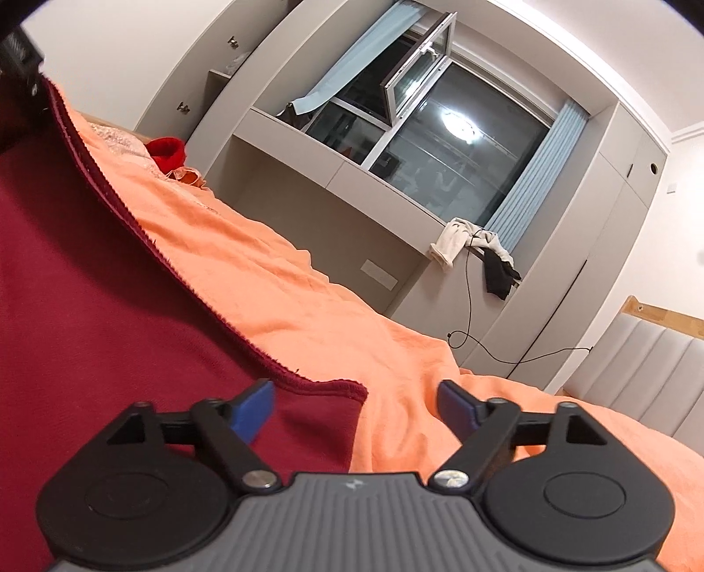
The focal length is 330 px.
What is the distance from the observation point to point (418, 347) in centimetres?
46.9

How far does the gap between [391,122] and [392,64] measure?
0.552 m

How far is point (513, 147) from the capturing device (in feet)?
7.558

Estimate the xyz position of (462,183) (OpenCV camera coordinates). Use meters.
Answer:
(0.842, -1.009, 2.411)

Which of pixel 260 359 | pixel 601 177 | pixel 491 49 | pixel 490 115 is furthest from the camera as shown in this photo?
pixel 490 115

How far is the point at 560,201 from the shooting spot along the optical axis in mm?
1642

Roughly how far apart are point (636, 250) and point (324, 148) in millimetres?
1975

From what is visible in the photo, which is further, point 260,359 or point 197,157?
point 197,157

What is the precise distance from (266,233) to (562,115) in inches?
91.47

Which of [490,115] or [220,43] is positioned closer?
[220,43]

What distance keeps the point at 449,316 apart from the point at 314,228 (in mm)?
1097

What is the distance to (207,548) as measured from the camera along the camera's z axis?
0.039 metres

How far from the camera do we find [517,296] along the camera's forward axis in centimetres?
161.8

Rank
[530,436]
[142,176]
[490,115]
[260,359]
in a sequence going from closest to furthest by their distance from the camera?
[530,436]
[260,359]
[142,176]
[490,115]

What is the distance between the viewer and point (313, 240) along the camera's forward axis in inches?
86.15

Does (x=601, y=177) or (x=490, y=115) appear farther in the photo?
(x=490, y=115)

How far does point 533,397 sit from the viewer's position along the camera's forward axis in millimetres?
413

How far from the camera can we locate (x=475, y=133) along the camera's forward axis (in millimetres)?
2321

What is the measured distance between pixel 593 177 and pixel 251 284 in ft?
6.694

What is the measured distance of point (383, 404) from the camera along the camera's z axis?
0.250 m

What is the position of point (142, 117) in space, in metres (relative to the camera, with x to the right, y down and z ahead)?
(-1.322, -1.176, 1.432)

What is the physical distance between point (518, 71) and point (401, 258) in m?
1.797

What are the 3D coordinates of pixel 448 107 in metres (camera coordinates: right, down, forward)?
(0.753, -1.668, 2.270)
